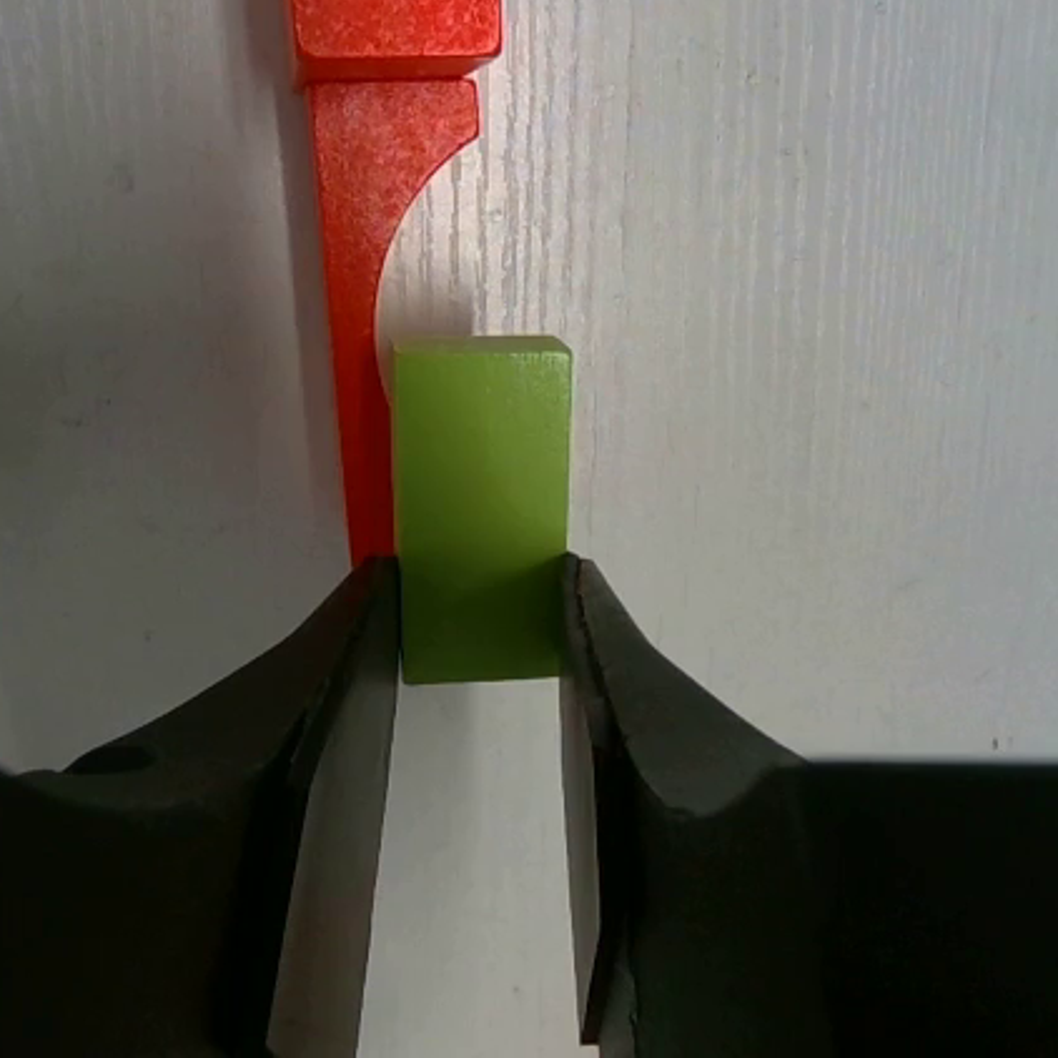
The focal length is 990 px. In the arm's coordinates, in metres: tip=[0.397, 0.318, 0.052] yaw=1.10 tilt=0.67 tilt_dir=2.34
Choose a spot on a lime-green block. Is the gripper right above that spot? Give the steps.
Lime-green block: at (480, 507)
Where the gripper would land: (483, 580)
Gap right in the picture ≈ -0.001 m
Gap up in the picture ≈ 0.014 m
Picture right, in the arm's axes = (cos(yaw), sin(yaw)) = (cos(1.10), sin(1.10)) = (0.454, 0.891)
Picture up, in the arm's axes = (-sin(yaw), cos(yaw)) = (-0.891, 0.454)
Move = gap right · picture right + gap up · picture up = -0.001 · (0.454, 0.891) + 0.014 · (-0.891, 0.454) = (-0.013, 0.005) m
Goal = tip + move = (0.397, 0.318) + (-0.013, 0.005) = (0.384, 0.323) m
Distance to move = √((-0.013)² + 0.005²) = 0.014 m
Lined up (within 0.02 m)? 0.014 < 0.02, so yes
